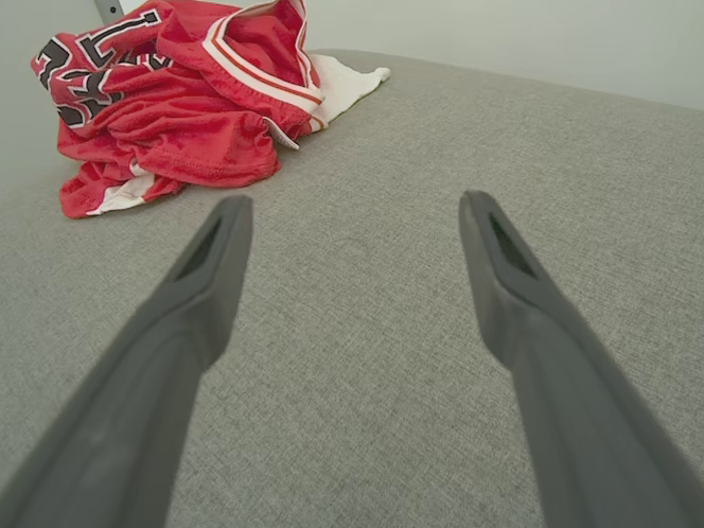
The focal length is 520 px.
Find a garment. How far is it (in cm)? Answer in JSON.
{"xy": [191, 84], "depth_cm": 36.6}
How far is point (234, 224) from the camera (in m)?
0.102
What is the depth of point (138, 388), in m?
0.070
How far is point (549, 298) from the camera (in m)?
0.083
